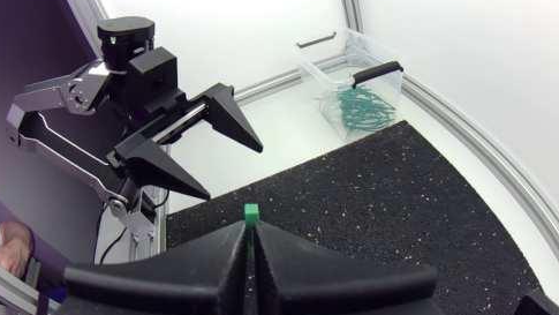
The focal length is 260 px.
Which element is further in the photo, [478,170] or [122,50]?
[478,170]

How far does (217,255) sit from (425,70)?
2.314 feet

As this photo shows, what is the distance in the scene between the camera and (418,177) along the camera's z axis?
0.448m

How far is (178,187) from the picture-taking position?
0.218 meters

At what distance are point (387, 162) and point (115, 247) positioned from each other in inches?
24.87

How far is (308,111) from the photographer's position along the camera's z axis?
70.6 cm

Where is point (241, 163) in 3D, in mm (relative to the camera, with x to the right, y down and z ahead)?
(-90, 14, 621)

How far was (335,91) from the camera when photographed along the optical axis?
0.477 meters

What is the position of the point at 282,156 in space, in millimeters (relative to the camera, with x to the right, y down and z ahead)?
(8, -3, 603)

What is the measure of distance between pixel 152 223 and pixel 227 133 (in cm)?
33.5

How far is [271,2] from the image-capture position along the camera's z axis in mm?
678

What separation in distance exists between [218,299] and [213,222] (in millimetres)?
485

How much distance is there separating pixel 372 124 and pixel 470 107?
0.247 meters

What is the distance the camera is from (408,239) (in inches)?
14.62

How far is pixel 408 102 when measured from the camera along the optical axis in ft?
2.073

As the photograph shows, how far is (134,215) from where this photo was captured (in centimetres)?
44.2

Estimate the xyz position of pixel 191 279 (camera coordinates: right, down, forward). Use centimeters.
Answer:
(-1.5, 2.2, 4.1)

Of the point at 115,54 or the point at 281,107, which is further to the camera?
the point at 281,107

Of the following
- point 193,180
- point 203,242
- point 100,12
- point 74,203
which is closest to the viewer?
point 203,242

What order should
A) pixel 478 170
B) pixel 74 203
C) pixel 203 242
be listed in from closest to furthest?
1. pixel 203 242
2. pixel 478 170
3. pixel 74 203

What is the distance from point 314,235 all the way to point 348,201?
0.090m

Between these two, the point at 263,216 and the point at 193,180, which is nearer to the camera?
the point at 193,180

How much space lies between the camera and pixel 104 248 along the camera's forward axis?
508 mm
